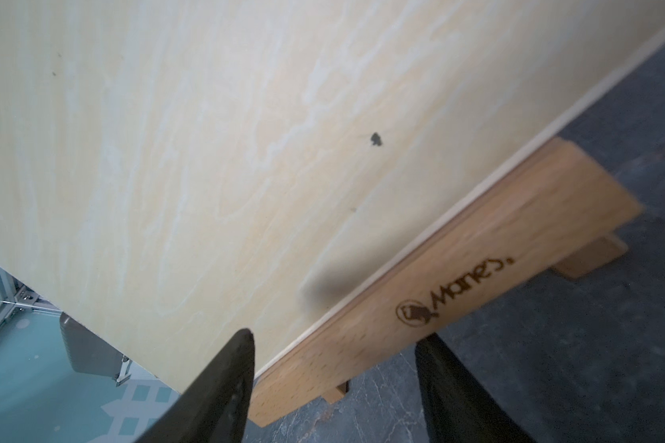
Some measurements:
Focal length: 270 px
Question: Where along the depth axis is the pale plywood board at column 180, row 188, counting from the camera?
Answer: 113mm

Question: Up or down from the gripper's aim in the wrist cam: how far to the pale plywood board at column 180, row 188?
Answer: up: 41mm

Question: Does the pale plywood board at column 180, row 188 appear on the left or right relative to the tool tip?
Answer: left

